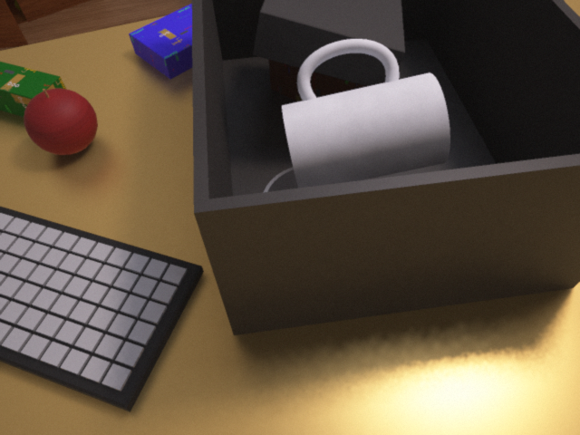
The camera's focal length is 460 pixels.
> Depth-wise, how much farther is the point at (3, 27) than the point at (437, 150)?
157.2 cm
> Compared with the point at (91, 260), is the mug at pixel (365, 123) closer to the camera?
yes
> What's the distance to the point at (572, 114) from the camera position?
36.5 cm
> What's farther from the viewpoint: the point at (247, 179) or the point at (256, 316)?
the point at (247, 179)
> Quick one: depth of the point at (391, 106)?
32.0 cm
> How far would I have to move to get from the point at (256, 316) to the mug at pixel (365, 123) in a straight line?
17.0 cm
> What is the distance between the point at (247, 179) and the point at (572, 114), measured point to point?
30.0 cm
